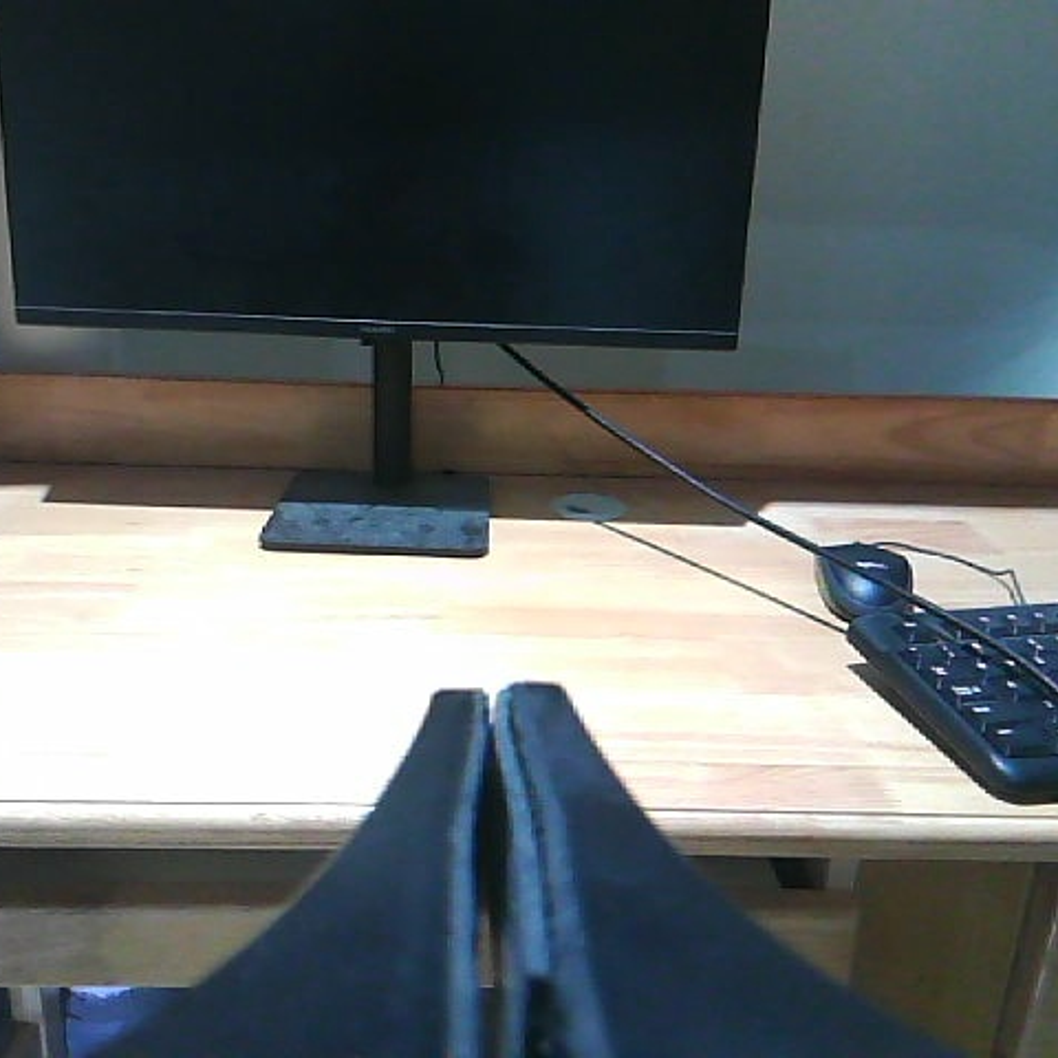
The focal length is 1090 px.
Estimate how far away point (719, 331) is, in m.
0.807
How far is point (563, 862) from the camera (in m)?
0.080
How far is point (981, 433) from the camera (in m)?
1.019
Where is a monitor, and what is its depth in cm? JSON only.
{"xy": [375, 166], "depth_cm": 77.3}
